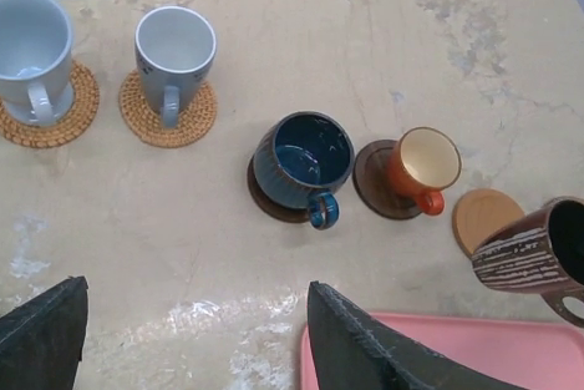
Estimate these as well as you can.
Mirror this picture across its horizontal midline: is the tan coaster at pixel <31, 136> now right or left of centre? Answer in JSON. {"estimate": "left"}
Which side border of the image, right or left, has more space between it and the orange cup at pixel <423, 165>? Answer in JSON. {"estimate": "left"}
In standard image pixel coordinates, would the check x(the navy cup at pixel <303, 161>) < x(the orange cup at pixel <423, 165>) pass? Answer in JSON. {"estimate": "yes"}
